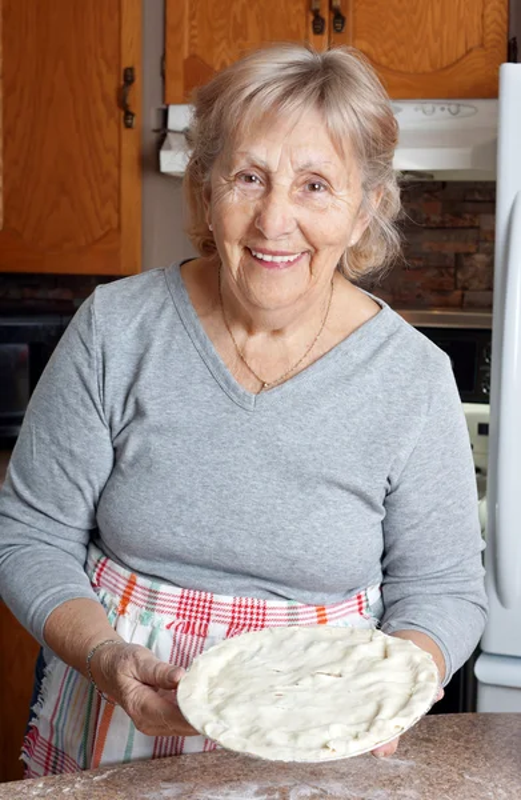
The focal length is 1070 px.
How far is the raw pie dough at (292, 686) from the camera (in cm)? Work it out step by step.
Endpoints: (176, 693), (439, 693)
Actual size: about 26.3 cm
Size in the image = 439 - 176 = 263 px
Distance from the camera = focal length * actual size / size in the image = 1070 * 26.3 / 263 = 107.0 cm
